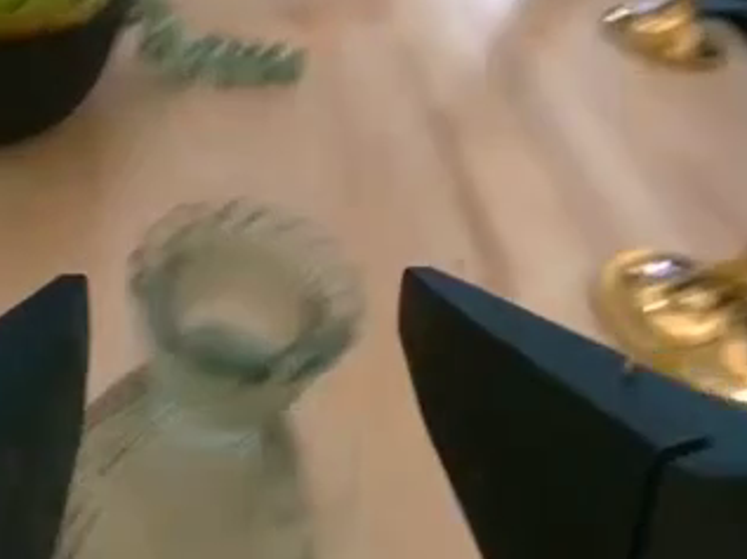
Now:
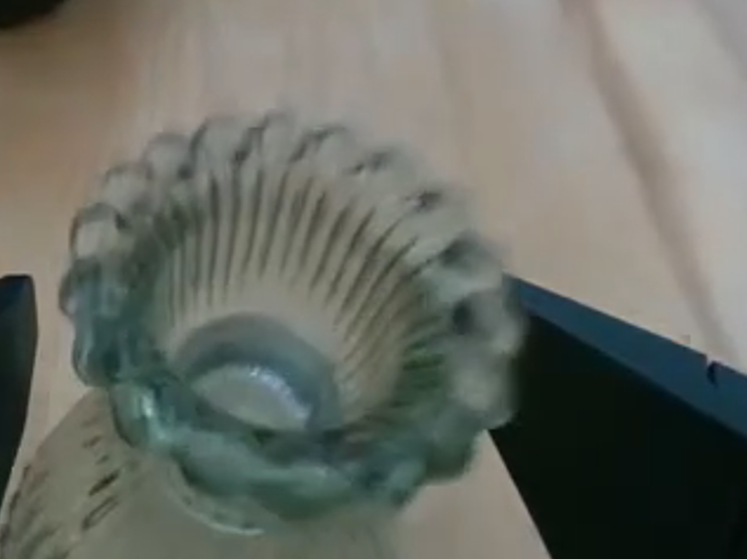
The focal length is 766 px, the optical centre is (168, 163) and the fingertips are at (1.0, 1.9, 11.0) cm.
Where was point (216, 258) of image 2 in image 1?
[204, 286]
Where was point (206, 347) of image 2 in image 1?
[197, 342]
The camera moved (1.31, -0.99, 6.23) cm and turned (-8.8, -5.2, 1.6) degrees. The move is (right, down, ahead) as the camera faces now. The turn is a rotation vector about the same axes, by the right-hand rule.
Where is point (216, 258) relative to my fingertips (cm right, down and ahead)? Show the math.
In image 1: (204, 286)
Lens distortion: small
With the camera's turn undone = (204, 286) rotated by (8.8, 5.2, -1.6) degrees = (275, 166)
Parallax in y = 166 − 258 = -92 px
Pixels from centre = 166 − 163 = 3 px
Depth = (focal length × move down − pixels from centre × move ahead) ÷ parallax = (766 × (-0.99) − 3 × 6.23) ÷ (-92) = (-758.34 − 18.69) ÷ (-92) = -777.03 ÷ (-92) = 8.4 cm
Right of the camera = (x − centre x) × depth ÷ focal length = (216 − 168) × 8.4 ÷ 766 = 0.5 cm
Down from the camera = (y − centre y) × depth ÷ focal length = (258 − 163) × 8.4 ÷ 766 = 1.0 cm
Offset = (right, down, depth) − fingertips = (0.5, 1.0, 8.4) − (1.0, 1.9, 11.0) = (-0.5, -0.9, -2.6) cm
Would closing now pinch that exact spot? maybe
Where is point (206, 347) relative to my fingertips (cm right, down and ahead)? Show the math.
In image 1: (197, 342)
Lens distortion: small
With the camera's turn undone = (197, 342) rotated by (8.8, 5.2, -1.6) degrees = (269, 220)
Parallax in y = 220 − 347 = -127 px
Pixels from centre = 220 − 163 = 57 px
Depth = (focal length × move down − pixels from centre × move ahead) ÷ parallax = (766 × (-0.99) − 57 × 6.23) ÷ (-127) = (-758.34 − 355.11) ÷ (-127) = -1113.45 ÷ (-127) = 8.8 cm
Right of the camera = (x − centre x) × depth ÷ focal length = (206 − 168) × 8.8 ÷ 766 = 0.4 cm
Down from the camera = (y − centre y) × depth ÷ focal length = (347 − 163) × 8.8 ÷ 766 = 2.1 cm
Offset = (right, down, depth) − fingertips = (0.4, 2.1, 8.8) − (1.0, 1.9, 11.0) = (-0.6, 0.2, -2.2) cm
Would closing now pinch that exact spot? yes
